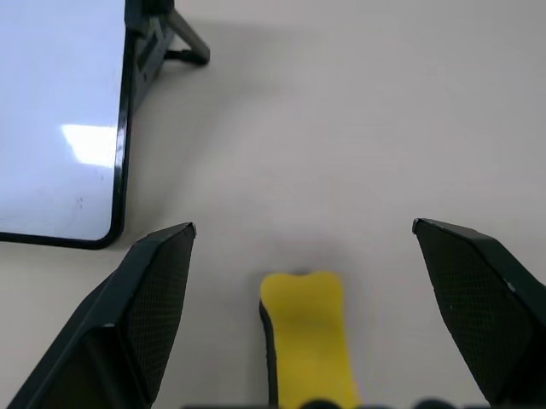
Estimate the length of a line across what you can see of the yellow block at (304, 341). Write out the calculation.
True size: about 3.1 cm
Edge pixels: (273, 347), (345, 335)
Apparent size = sqrt((345 - 273)^2 + (347 - 335)^2) = 73 px
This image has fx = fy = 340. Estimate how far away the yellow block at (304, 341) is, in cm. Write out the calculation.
Depth = focal length * true size / apparent size = 340 * 3.1 / 73 = 14.4 cm
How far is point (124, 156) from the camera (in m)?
0.173
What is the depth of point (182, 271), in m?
0.091
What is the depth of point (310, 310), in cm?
14.9
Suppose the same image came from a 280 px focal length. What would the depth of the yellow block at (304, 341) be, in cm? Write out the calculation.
Depth = focal length * true size / apparent size = 280 * 3.1 / 73 = 11.9 cm
